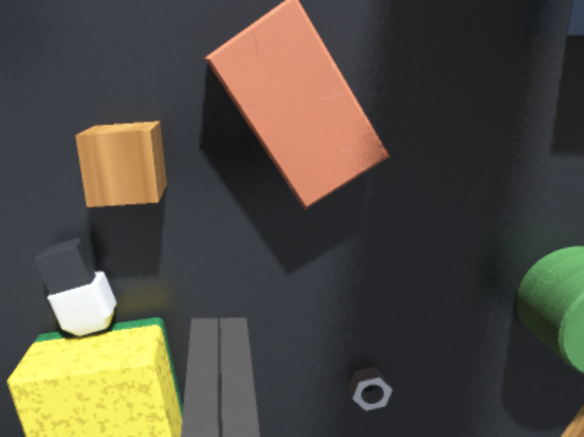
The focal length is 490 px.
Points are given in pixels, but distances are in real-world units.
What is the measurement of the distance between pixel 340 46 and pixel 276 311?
0.116 metres

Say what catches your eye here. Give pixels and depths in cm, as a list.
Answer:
- nut (374, 394): 23.8 cm
- sponge (92, 408): 18.6 cm
- plug (75, 288): 19.1 cm
- block (298, 102): 17.0 cm

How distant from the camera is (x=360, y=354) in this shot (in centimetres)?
23.4

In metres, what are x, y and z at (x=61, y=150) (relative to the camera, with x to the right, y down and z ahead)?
(-0.094, -0.028, 0.187)

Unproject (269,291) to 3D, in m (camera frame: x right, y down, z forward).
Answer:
(-0.010, 0.033, 0.218)

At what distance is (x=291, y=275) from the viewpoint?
217 millimetres

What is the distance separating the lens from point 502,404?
252mm

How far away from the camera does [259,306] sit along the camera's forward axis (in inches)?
8.66

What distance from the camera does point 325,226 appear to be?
212mm

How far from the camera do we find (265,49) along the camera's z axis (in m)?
0.163

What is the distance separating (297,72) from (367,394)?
156 millimetres

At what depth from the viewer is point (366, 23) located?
18.9cm

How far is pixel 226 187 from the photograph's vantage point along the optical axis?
0.201 meters
